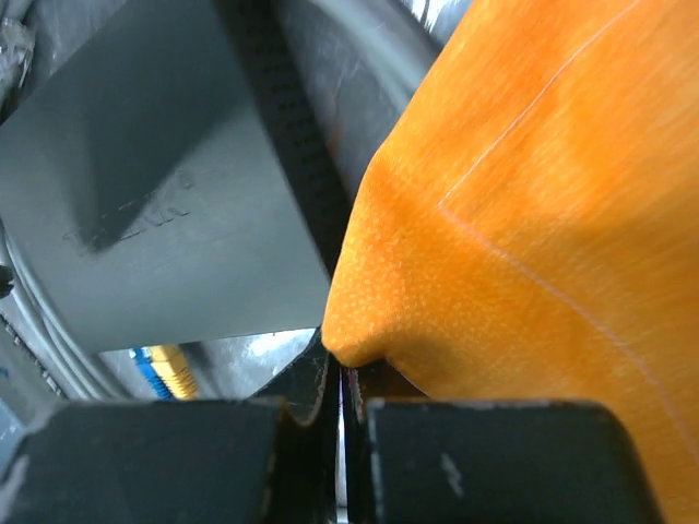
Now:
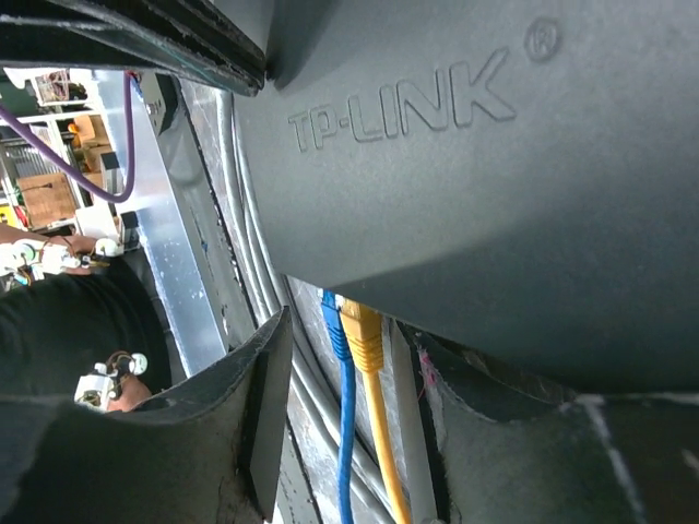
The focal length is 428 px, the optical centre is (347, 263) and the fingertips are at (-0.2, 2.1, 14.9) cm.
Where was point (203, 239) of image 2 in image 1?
[1, 366]
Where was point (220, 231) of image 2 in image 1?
[19, 351]
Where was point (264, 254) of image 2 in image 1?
[73, 348]
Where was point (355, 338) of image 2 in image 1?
[169, 376]
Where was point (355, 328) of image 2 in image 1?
[166, 368]
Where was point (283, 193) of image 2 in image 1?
[76, 291]
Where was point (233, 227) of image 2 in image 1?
[34, 340]
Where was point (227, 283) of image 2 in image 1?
[44, 396]
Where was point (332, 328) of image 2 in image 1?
[150, 378]
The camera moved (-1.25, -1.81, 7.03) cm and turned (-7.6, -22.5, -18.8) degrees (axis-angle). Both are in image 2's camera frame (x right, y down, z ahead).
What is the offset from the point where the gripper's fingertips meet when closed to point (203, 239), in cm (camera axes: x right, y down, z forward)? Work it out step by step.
Same point in image 1: (1, 366)
Lens distortion: small, but the point shifts too little to triangulate reliably
Estimated depth ≈ 36.3 cm
Right of the camera = (x - centre x) * depth / focal length = (203 - 347) * 36.3 / 428 = -12.2 cm
Down from the camera = (y - centre y) * depth / focal length = (239 - 263) * 36.3 / 428 = -2.0 cm
Offset = (right, down, depth) - fingertips = (-12.2, -2.0, 36.3) - (-0.2, 2.1, 14.9) = (-12.0, -4.1, 21.4) cm
Would the fingertips close on that exact spot? no
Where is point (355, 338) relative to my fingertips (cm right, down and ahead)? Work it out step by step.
Same point in image 1: (169, 376)
Lens distortion: small
With the camera's turn undone = (169, 376) rotated by (7.6, 22.5, 18.8) degrees = (331, 280)
Shift in y = 280 - 338 = -58 px
Pixels from centre = 280 - 263 = 17 px
Depth = (focal length * move down - pixels from centre * move ahead) / shift = (428 * (-1.81) - 17 * 7.03) / (-58) = (-774.68 - 119.51) / (-58) = -894.19 / (-58) = 15.4 cm
Right of the camera = (x - centre x) * depth / focal length = (355 - 347) * 15.4 / 428 = 0.3 cm
Down from the camera = (y - centre y) * depth / focal length = (338 - 263) * 15.4 / 428 = 2.7 cm
Offset = (right, down, depth) - fingertips = (0.3, 2.7, 15.4) - (-0.2, 2.1, 14.9) = (0.5, 0.6, 0.5) cm
Would the fingertips close on that exact spot? yes
